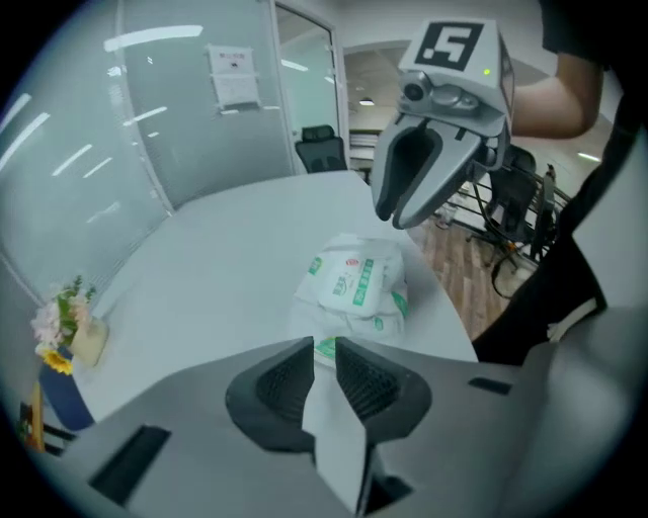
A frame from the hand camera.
Depth to the point at (448, 232), please. In centimeters, please. Answer: 151.7 centimeters
Can you tell how far the point at (369, 225) is from the camera (centimeters)? Answer: 34.5 centimeters
In this picture, how far from the camera is the point at (366, 119) (centimeters)? Answer: 179.9 centimeters
What's the depth to the pack seen at (356, 289) (centimeters)? Answer: 16.7 centimeters
In the actual world, the point at (193, 196) is how far from the pack seen at (356, 289) (centimeters)? Answer: 118.8 centimeters
Checking: how far is the point at (350, 182) from my camera right now (centimeters)? Answer: 57.1 centimeters
the depth at the point at (337, 274) (centimeters)? Answer: 18.9 centimeters
I'm trying to figure out how much farther back the point at (332, 154) is than the point at (193, 196). Any idea (centimeters)? Answer: 69.4 centimeters
